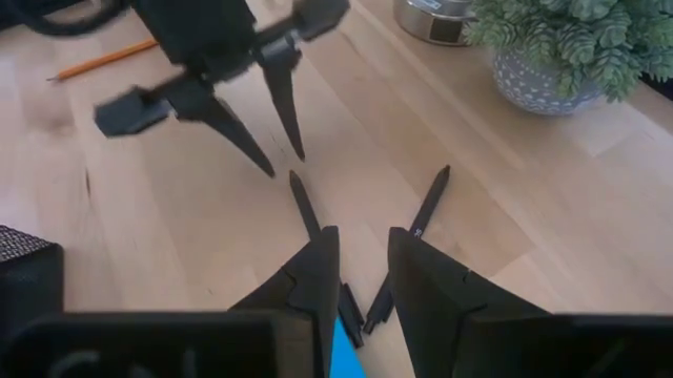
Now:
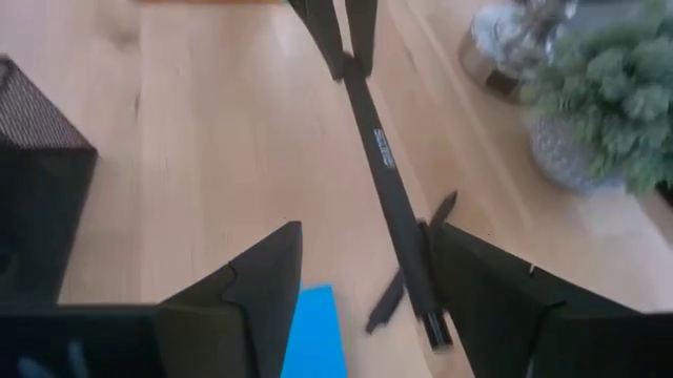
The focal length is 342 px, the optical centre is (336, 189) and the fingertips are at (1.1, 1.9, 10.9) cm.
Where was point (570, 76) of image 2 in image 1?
[506, 1]
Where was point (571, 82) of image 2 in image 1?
[510, 6]
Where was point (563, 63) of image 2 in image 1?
out of view
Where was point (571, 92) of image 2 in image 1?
[513, 17]
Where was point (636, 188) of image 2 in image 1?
[617, 93]
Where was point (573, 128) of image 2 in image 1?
[530, 54]
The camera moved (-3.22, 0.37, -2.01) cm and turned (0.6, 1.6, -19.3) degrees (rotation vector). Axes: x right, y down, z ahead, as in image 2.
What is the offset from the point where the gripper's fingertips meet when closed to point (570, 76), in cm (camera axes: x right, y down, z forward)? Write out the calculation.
In image 1: (506, 1)
Lens distortion: small
Without the rotation = (506, 1) rotated by (-0.6, -1.6, 19.3) degrees = (544, 72)
Disparity in x = 544 - 570 = -26 px
Pixels from centre = 544 - 336 = 208 px
Depth = (focal length × move right - pixels from centre × move ahead) / disparity = (342 × (-3.22) - 208 × (-2.01)) / (-26) = (-1101.24 - (-418.08)) / (-26) = -683.16 / (-26) = 26.3 cm
Right of the camera ≈ 18.4 cm
Down from the camera ≈ -8.8 cm
Offset = (right, down, depth) - fingertips = (18.4, -8.8, 26.3) - (1.1, 1.9, 10.9) = (17.3, -10.7, 15.4) cm
Between the fingers? no
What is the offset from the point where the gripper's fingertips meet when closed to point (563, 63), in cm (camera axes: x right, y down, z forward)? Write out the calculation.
In image 1: out of view, so can't triangulate
Depth by eye ≈ 26.9 cm
Right of the camera ≈ 18.1 cm
Down from the camera ≈ -10.1 cm
Offset = (right, down, depth) - fingertips = (18.1, -10.1, 26.9) - (1.1, 1.9, 10.9) = (17.0, -12.0, 16.0) cm
Between the fingers? no
